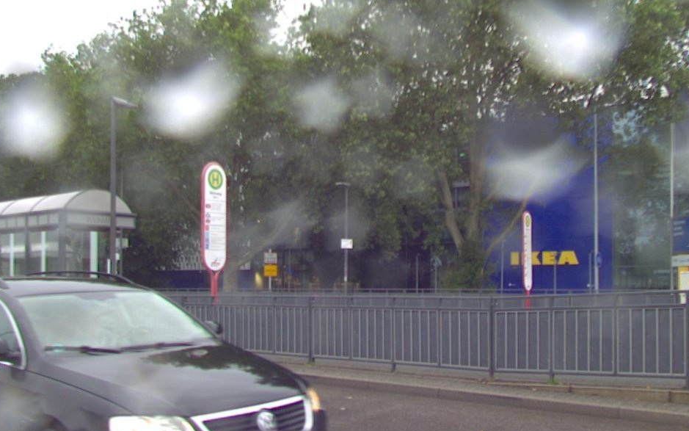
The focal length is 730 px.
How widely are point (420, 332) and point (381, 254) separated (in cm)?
3988

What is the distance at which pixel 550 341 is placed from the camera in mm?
8102

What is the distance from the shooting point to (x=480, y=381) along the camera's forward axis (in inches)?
333

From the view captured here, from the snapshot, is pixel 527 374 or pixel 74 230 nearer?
pixel 527 374

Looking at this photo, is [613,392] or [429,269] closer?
[613,392]

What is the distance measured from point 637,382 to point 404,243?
4843cm

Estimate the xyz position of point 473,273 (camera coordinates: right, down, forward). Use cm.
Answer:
(620, 275, 3549)

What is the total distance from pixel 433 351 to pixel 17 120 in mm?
42420

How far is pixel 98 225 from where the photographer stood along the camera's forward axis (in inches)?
603

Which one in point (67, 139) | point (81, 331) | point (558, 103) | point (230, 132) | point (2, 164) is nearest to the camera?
point (81, 331)

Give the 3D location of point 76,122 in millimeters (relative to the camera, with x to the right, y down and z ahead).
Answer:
(-14304, -4789, 38940)

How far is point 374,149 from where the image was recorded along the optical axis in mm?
32838

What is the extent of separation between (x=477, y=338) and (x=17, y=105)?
142ft

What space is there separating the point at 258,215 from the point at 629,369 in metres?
36.5

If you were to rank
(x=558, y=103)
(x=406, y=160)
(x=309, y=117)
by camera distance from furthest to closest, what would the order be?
(x=309, y=117) → (x=406, y=160) → (x=558, y=103)

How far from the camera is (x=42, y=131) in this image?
4340cm

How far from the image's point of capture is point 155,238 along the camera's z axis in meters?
49.8

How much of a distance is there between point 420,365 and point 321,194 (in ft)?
104

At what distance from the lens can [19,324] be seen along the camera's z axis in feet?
22.6

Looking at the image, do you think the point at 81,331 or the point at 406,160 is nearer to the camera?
the point at 81,331

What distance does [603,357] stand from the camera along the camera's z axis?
7732 mm

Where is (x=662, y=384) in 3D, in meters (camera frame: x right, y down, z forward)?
(3.25, 1.68, 7.51)

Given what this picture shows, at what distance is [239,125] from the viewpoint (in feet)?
128
